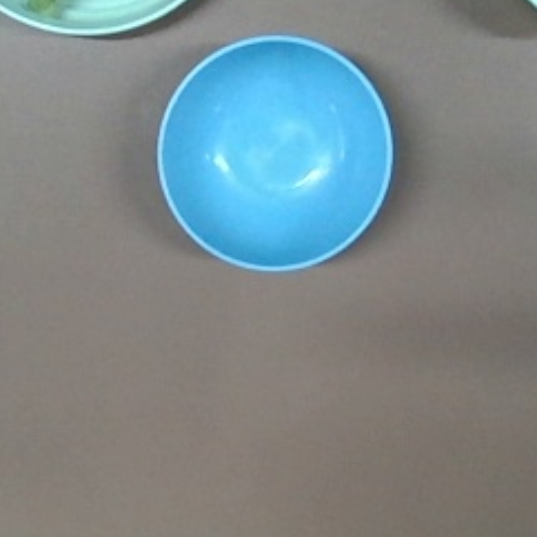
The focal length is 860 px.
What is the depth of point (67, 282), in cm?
58.2
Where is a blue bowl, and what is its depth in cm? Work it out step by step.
Location: (276, 136)
Endpoints: (158, 153), (391, 153)
Size in pixels = 391 - 158 = 233 px
True size: about 13.6 cm
Depth = focal length * true size / size in pixels = 860 * 13.6 / 233 = 50.2 cm
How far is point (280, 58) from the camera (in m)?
0.51
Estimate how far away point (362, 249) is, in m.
0.56
